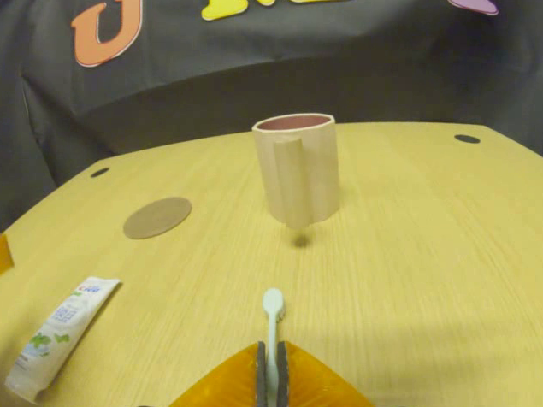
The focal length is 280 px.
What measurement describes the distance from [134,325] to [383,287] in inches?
7.45

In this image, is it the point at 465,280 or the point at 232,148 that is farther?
the point at 232,148

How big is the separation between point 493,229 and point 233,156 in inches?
16.51

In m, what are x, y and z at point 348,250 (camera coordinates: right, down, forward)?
(0.063, 0.043, 0.214)

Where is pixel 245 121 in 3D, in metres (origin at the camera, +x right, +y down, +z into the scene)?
(-0.062, -0.225, 0.635)

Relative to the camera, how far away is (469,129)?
491 millimetres

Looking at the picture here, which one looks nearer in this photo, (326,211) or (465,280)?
(465,280)

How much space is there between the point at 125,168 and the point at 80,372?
0.533 metres

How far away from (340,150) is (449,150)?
190 mm

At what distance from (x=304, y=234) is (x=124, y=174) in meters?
0.463

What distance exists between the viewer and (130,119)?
63.7 cm

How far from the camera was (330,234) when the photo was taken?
23.9 centimetres

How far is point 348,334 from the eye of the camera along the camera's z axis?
0.474 ft

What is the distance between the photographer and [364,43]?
0.477 metres

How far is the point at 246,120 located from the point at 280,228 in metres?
0.457

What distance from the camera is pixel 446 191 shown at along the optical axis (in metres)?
0.273

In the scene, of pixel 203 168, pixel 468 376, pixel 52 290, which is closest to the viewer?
pixel 468 376

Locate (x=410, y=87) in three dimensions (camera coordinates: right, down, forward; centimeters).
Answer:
(31.1, -30.8, 51.5)

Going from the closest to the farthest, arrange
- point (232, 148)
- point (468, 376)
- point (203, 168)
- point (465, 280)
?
point (468, 376)
point (465, 280)
point (203, 168)
point (232, 148)

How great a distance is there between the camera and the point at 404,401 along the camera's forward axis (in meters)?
0.094

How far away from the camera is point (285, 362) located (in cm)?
10.8

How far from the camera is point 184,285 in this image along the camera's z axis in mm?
207
